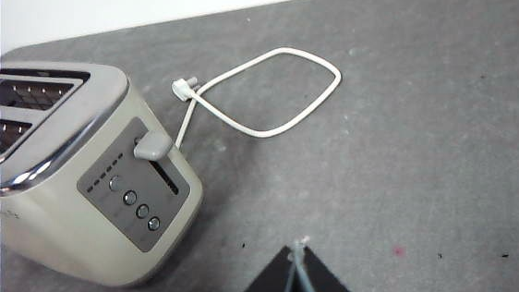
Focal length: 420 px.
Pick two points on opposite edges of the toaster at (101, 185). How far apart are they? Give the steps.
Physical size ≈ 20.9 cm
Edge pixels: (101, 65), (101, 283)
Size in the image = 283 − 65 = 218 px
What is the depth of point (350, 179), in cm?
46.0
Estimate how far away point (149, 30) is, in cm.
84.9
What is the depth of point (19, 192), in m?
0.31
